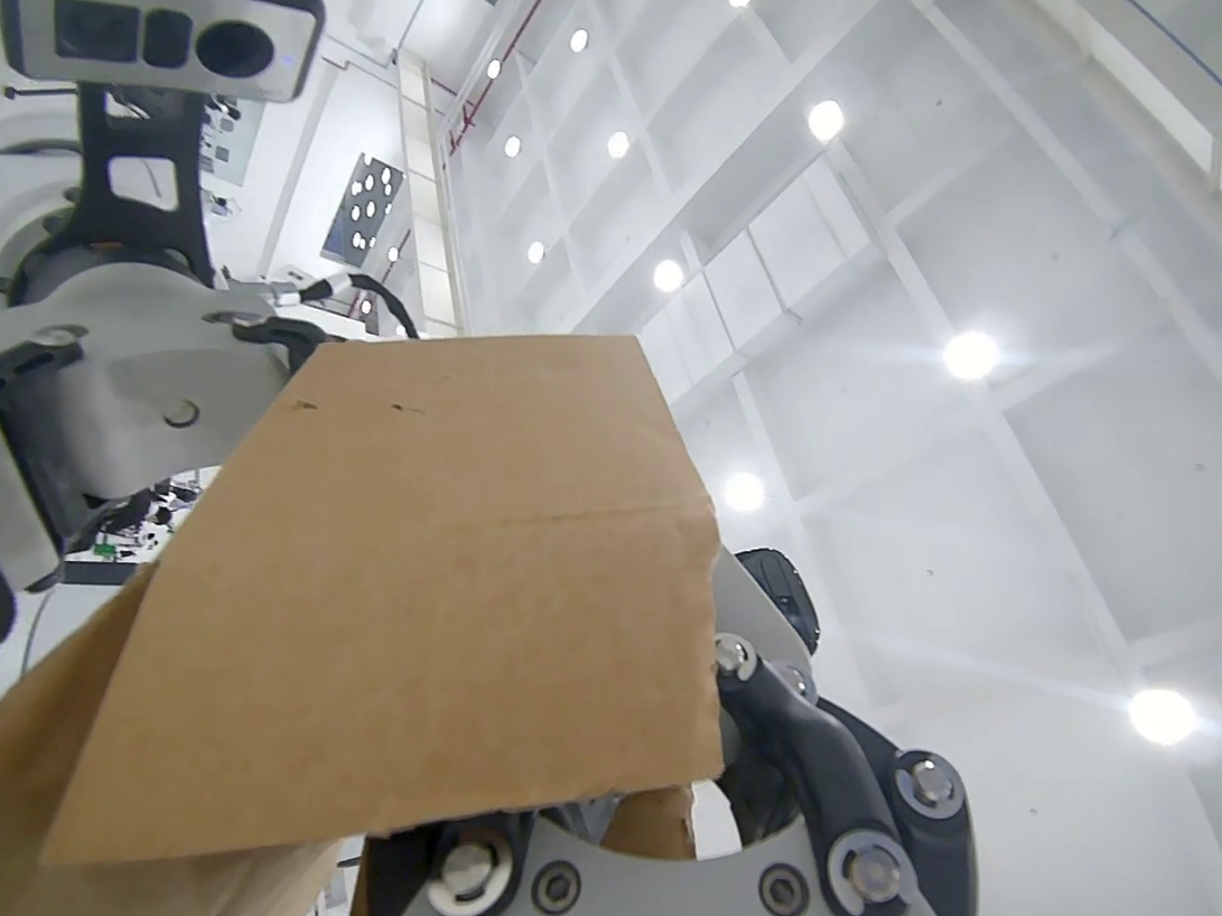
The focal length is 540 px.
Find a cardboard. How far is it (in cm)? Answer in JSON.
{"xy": [454, 558], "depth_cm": 6.7}
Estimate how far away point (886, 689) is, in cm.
403.2
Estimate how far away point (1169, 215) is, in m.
3.12
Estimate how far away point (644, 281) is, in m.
5.97
